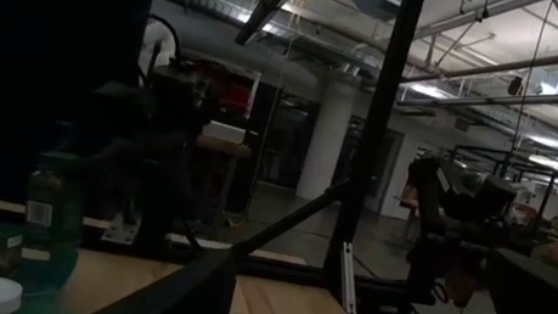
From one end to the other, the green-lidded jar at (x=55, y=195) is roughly 4.3 inches.
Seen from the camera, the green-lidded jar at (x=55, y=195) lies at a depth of 16.5 inches.
